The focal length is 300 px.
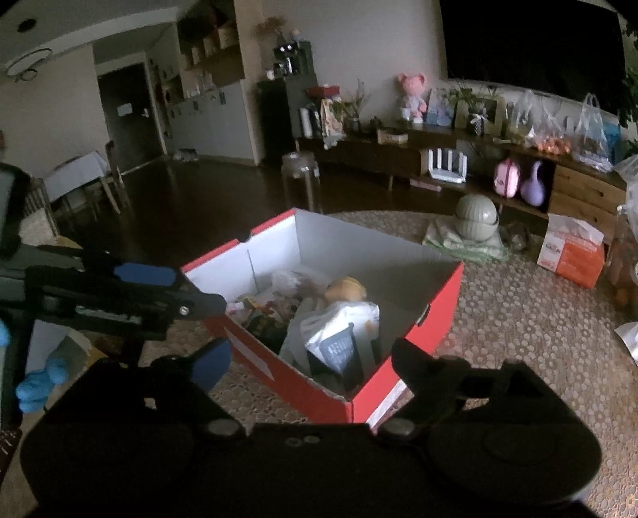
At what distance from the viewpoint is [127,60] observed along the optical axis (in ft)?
10.77

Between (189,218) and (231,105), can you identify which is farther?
(231,105)

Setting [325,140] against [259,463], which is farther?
[325,140]

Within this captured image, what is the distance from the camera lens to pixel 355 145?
2006 mm

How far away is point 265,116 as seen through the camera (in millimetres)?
2528

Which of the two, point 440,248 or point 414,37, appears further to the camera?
point 414,37

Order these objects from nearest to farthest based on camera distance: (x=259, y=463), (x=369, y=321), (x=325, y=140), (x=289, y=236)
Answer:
(x=259, y=463), (x=369, y=321), (x=289, y=236), (x=325, y=140)

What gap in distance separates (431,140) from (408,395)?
1.81 m

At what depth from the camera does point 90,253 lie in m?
0.19

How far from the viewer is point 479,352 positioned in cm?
32.4

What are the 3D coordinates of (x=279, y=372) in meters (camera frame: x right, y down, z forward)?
(-0.030, 0.088, 0.254)

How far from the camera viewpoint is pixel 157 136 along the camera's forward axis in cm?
423.5

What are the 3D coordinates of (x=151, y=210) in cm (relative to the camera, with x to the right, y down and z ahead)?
(-154.9, -60.0, 252.7)

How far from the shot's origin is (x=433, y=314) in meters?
0.27

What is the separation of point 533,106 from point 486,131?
38.6 centimetres

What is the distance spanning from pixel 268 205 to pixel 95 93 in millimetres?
3354

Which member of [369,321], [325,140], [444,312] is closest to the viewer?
[369,321]

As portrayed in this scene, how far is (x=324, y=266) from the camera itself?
0.48 meters

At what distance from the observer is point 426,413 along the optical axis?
62 millimetres

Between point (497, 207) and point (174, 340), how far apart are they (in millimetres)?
1893

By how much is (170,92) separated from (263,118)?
252.4 centimetres

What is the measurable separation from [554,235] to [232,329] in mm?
527

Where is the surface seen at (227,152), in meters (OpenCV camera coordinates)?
(-1.026, -1.442, 3.259)
